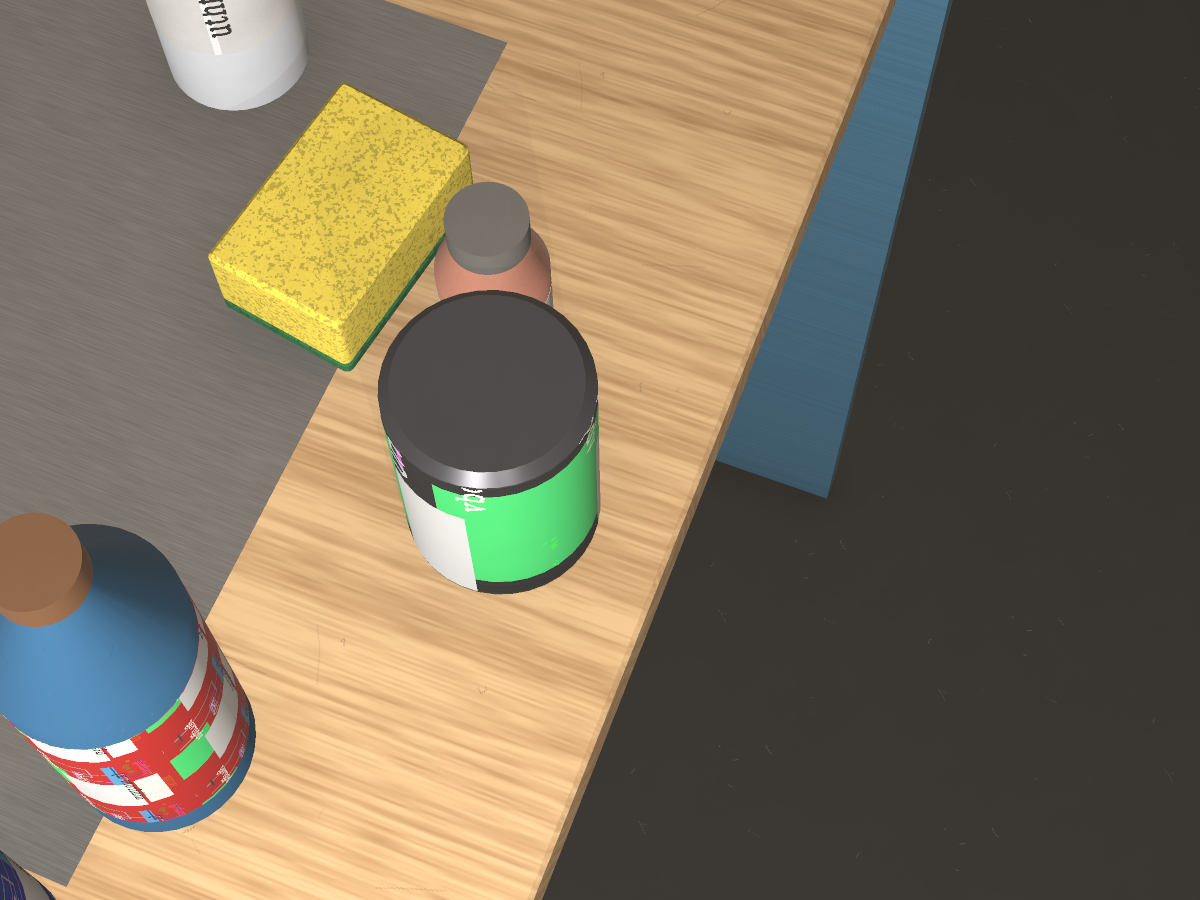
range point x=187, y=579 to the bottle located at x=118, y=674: 16.4 centimeters
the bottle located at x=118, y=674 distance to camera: 60.1 centimeters
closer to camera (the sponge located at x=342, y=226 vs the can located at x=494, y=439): the can
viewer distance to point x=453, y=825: 72.4 centimeters
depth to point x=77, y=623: 58.5 centimeters
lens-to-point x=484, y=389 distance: 67.2 centimeters
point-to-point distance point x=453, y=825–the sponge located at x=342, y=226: 23.2 centimeters
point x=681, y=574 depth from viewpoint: 169.2 centimeters
